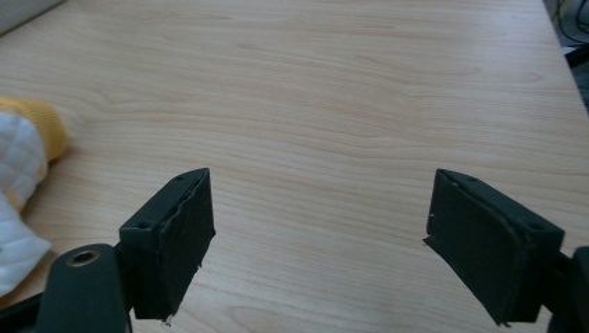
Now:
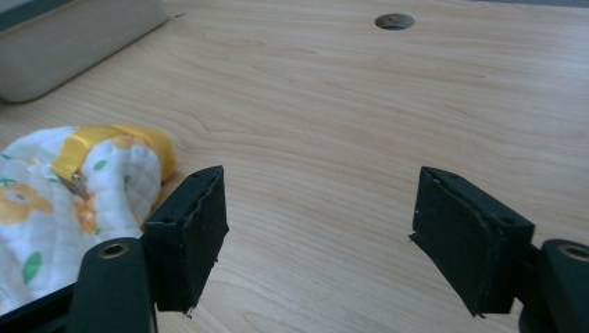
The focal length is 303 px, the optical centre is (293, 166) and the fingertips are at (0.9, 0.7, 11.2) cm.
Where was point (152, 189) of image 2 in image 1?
[32, 162]
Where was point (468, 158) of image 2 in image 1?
[376, 101]
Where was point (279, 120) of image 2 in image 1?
[190, 85]
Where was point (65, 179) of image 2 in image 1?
out of view
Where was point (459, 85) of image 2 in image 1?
[370, 37]
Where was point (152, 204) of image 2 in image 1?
[36, 181]
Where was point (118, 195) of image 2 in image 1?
out of view
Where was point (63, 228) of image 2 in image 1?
out of view
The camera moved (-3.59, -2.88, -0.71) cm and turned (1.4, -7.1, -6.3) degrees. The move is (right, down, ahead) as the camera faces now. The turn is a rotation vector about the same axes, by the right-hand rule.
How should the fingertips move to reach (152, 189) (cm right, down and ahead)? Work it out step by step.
Same point in image 1: (32, 162)
Lens distortion: small
With the camera's turn undone = (32, 162) rotated by (-1.4, 7.1, 6.3) degrees = (93, 145)
Shift in x = 93 - 152 = -59 px
Pixels from centre = 93 - 293 = -200 px
Depth = (focal length * move right - pixels from centre * move ahead) / shift = (303 * (-3.59) - (-200) * (-0.71)) / (-59) = (-1087.77 - 142) / (-59) = -1229.77 / (-59) = 20.8 cm
Right of the camera = (x - centre x) * depth / focal length = (152 - 293) * 20.8 / 303 = -9.7 cm
Down from the camera = (y - centre y) * depth / focal length = (189 - 166) * 20.8 / 303 = 1.6 cm
Offset = (right, down, depth) - fingertips = (-9.7, 1.6, 20.8) - (0.9, 0.7, 11.2) = (-10.6, 0.9, 9.6) cm
Would closing now pinch that exact spot? no
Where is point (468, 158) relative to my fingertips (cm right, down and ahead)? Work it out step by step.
Same point in image 1: (376, 101)
Lens distortion: small
With the camera's turn undone = (376, 101) rotated by (-1.4, 7.1, 6.3) degrees = (424, 118)
Shift in x = 424 - 468 = -44 px
Pixels from centre = 424 - 293 = 131 px
Depth = (focal length * move right - pixels from centre * move ahead) / shift = (303 * (-3.59) - 131 * (-0.71)) / (-44) = (-1087.77 - (-93.01)) / (-44) = -994.76 / (-44) = 22.6 cm
Right of the camera = (x - centre x) * depth / focal length = (468 - 293) * 22.6 / 303 = 13.1 cm
Down from the camera = (y - centre y) * depth / focal length = (158 - 166) * 22.6 / 303 = -0.6 cm
Offset = (right, down, depth) - fingertips = (13.1, -0.6, 22.6) - (0.9, 0.7, 11.2) = (12.2, -1.3, 11.4) cm
Would closing now pinch that exact spot? no
